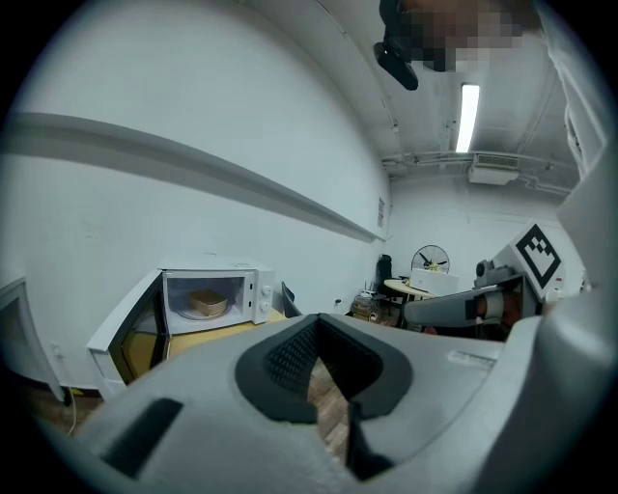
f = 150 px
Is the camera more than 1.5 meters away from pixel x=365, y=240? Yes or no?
yes
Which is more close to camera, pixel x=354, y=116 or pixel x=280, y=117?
pixel x=280, y=117
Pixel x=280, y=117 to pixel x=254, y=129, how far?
0.28 meters
